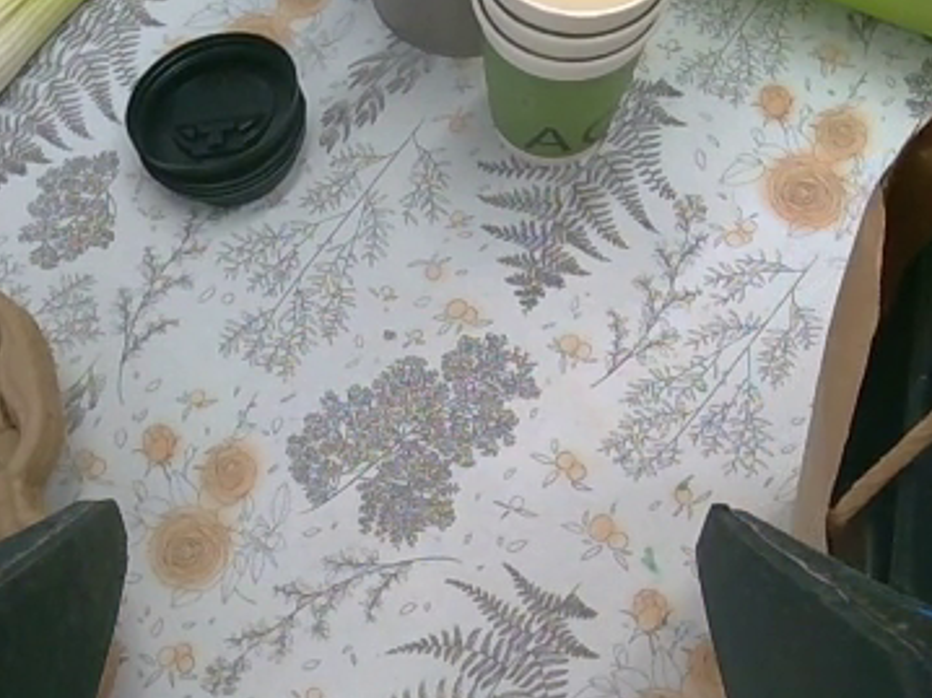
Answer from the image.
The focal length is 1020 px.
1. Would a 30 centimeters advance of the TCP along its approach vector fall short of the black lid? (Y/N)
Y
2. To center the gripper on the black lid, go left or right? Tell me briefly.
Left, I think.
